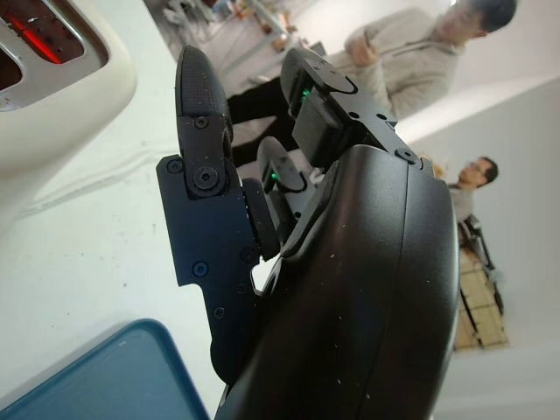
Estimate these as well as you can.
Check whether the distance from the camera to point x=186, y=123 is below 3 cm.
Options: No | Yes
-> No
Work out how far point x=165, y=136 is from the camera's viewpoint.
Options: 78 cm | 40 cm
-> 40 cm
farther from camera: point x=553, y=338 than point x=245, y=281?
Options: No | Yes
-> Yes
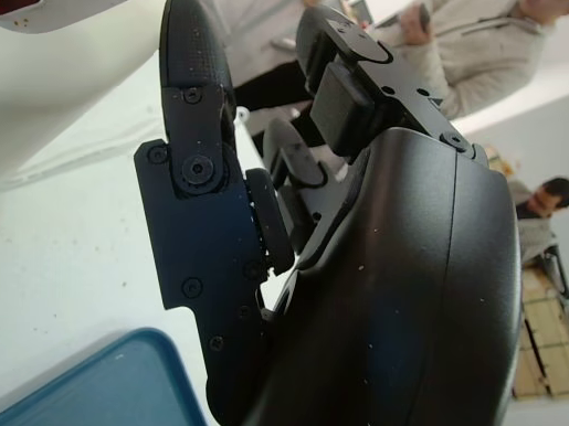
Check whether the distance from the camera to point x=452, y=276 is below 3 cm.
Options: No | Yes
-> No
Work out how far point x=558, y=383 is from the camera's viewpoint.
Options: 259 cm | 118 cm
-> 259 cm
farther from camera: point x=523, y=146 than point x=150, y=313?
Options: No | Yes
-> Yes
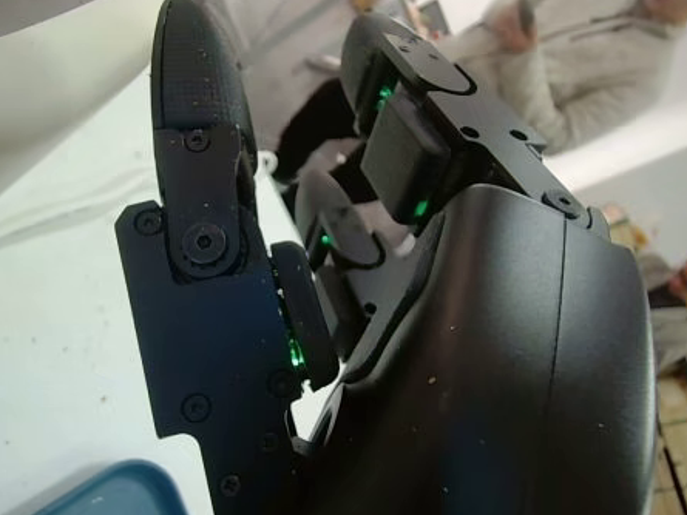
Check whether the distance from the camera to point x=176, y=76 is below 3.4 cm.
Options: No | Yes
-> No
Work out how far point x=31, y=454 is from the camera's viewpoint.
Options: 22 cm | 96 cm | 46 cm
-> 22 cm
farther from camera: point x=505, y=122 than point x=253, y=378?
Options: No | Yes
-> Yes
